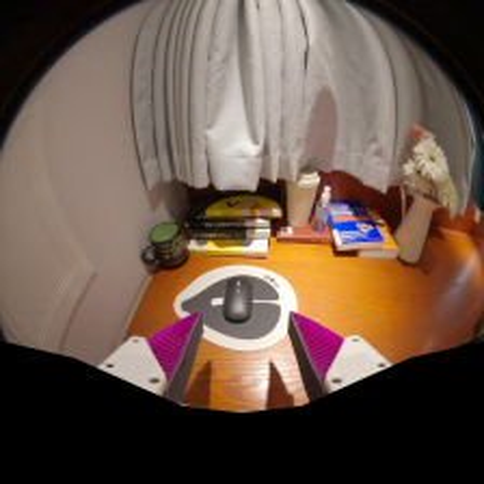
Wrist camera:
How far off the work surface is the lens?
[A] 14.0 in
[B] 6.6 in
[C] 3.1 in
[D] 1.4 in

[A] 14.0 in

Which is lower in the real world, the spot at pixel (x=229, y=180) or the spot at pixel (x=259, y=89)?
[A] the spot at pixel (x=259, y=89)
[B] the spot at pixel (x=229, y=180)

[B] the spot at pixel (x=229, y=180)

